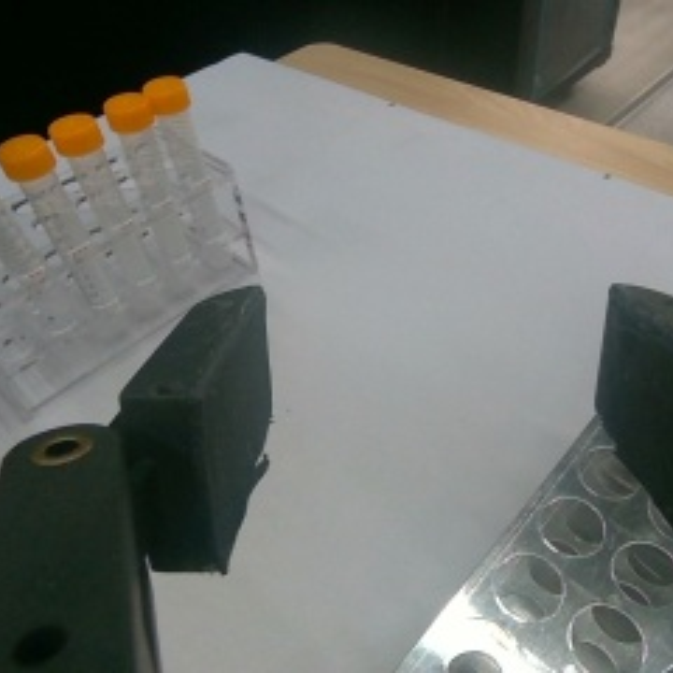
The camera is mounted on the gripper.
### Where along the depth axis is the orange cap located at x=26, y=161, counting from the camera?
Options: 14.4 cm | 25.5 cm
25.5 cm

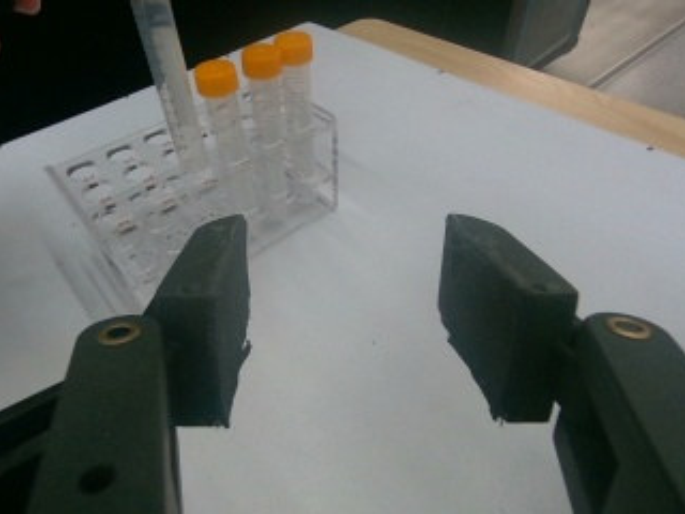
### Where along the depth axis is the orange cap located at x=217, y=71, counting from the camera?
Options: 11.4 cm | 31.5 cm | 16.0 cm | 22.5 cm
22.5 cm

